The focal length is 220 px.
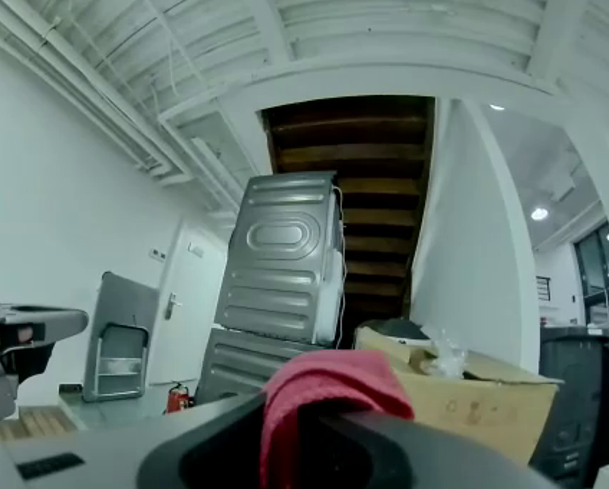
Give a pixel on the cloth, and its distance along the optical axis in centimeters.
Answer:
(279, 446), 7.2 centimeters

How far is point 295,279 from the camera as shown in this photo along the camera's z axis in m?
0.900

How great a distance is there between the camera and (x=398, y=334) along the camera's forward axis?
121.8 centimetres

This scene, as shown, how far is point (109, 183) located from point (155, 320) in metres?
1.487

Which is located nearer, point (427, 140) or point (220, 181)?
point (427, 140)

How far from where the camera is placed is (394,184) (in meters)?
1.765

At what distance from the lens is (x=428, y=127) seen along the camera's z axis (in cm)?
144.5

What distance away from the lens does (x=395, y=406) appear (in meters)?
0.080

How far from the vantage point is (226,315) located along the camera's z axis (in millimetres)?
890

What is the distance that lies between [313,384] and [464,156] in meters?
1.650

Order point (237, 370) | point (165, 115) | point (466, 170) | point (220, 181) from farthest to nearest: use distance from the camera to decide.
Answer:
1. point (220, 181)
2. point (165, 115)
3. point (466, 170)
4. point (237, 370)

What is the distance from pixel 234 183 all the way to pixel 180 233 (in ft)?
3.068

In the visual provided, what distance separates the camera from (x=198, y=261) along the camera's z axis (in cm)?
272.3

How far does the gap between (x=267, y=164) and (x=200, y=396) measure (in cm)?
189.5

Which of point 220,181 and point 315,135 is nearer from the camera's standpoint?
point 315,135

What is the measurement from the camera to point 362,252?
218.5 cm

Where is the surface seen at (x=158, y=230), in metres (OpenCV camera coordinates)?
(-1.600, -0.208, 2.140)

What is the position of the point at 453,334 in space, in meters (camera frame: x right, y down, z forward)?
(0.937, 0.512, 1.137)
